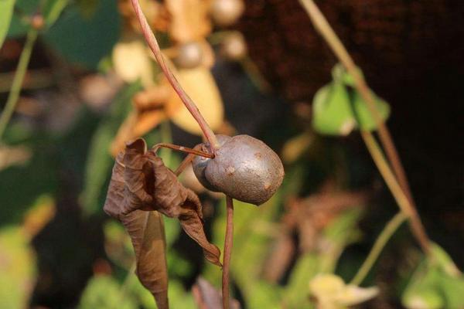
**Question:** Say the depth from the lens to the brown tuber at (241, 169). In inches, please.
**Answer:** Its depth is about 12.4 in.

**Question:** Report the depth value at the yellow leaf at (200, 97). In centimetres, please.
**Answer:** It's about 46.8 cm away.

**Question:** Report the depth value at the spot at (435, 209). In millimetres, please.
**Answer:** 496 mm.

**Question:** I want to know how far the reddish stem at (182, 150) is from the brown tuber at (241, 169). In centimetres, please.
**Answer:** Around 1.7 cm.

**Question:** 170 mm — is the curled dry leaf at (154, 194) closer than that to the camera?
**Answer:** no

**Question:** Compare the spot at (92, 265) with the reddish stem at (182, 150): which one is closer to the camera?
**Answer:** Closer: the reddish stem at (182, 150)

